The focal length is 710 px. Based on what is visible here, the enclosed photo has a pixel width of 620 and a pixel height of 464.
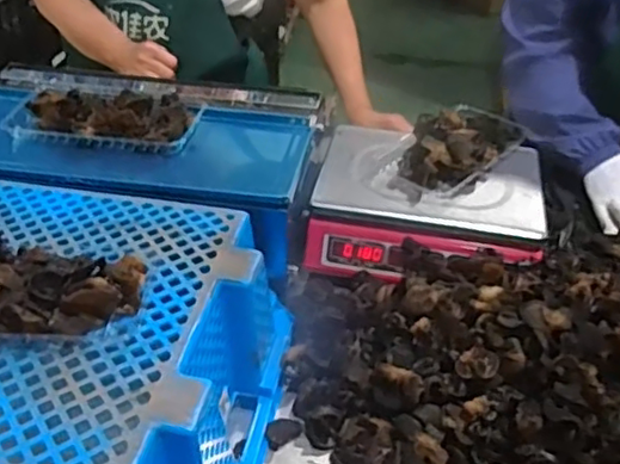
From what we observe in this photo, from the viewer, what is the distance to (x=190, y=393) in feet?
1.854

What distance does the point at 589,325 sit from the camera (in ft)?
2.318

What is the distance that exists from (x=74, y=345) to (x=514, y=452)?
42.7 cm

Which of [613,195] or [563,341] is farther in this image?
[613,195]

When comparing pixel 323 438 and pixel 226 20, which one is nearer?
pixel 323 438

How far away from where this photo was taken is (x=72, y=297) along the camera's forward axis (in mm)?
606

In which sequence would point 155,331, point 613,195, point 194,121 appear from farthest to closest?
point 613,195, point 194,121, point 155,331

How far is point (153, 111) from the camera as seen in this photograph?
2.972ft

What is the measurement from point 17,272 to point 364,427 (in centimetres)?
36.1

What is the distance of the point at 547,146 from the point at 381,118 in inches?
11.56

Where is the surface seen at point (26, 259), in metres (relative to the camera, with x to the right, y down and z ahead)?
(-0.267, 0.026, 0.660)

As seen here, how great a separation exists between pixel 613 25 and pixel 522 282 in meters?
0.495

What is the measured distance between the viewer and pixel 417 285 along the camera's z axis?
2.824 ft

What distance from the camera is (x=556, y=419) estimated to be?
0.686 meters

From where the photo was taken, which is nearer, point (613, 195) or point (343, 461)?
point (343, 461)

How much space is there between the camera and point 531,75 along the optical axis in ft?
3.529

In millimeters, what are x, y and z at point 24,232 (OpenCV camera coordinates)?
(-299, 0, 733)

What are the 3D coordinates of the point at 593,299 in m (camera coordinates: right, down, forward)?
(0.293, 0.071, 0.737)

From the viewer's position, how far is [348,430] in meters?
0.709

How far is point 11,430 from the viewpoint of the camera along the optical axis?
0.529m

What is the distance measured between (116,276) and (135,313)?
0.041 m

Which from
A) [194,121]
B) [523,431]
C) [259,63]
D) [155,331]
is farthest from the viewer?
[259,63]

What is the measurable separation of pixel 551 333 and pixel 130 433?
1.389 feet
